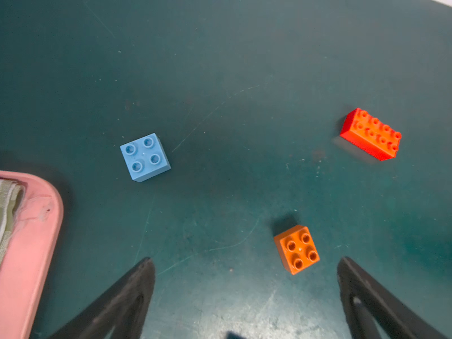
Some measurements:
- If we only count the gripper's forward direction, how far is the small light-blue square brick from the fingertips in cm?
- 9.9 cm
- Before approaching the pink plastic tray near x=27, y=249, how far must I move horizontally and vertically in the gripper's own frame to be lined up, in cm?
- Left: 18.1 cm, down: 4.1 cm
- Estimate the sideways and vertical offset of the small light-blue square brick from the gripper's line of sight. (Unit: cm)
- Left: 9.5 cm, up: 1.4 cm
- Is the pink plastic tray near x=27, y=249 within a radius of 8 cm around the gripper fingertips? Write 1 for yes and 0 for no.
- 0
